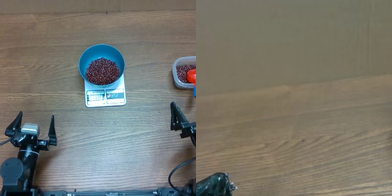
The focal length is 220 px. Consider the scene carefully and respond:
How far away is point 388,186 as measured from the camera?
27.4 centimetres

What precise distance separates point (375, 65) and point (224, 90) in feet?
1.371

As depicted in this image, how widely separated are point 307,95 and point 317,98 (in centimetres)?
3.7

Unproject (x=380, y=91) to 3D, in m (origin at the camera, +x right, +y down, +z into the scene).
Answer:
(0.208, -0.016, 0.510)

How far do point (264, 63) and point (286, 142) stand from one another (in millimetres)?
273

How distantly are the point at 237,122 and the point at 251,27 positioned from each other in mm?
233

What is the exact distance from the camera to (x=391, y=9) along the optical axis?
52.2 centimetres

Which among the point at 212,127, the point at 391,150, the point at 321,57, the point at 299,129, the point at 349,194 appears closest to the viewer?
the point at 349,194

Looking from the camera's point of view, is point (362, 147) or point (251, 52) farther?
point (251, 52)

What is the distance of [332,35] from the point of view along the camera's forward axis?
563 mm

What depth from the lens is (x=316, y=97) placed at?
0.537 meters

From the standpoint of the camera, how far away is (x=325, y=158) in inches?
13.58

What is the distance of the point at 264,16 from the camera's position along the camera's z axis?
0.556 meters

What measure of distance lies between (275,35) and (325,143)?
1.046 ft

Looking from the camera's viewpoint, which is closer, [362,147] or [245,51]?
[362,147]

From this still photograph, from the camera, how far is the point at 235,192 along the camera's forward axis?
324mm

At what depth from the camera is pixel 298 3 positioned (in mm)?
536

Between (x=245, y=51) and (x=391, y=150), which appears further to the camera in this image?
(x=245, y=51)

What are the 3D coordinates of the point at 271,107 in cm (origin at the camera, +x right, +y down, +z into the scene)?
(-5.0, 2.2, 53.2)

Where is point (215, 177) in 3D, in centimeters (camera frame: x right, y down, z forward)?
(-3.0, 3.1, 9.3)

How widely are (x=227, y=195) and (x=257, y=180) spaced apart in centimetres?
24.9

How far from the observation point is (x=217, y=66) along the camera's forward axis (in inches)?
24.51

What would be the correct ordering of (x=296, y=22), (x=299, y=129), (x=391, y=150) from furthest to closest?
1. (x=296, y=22)
2. (x=299, y=129)
3. (x=391, y=150)
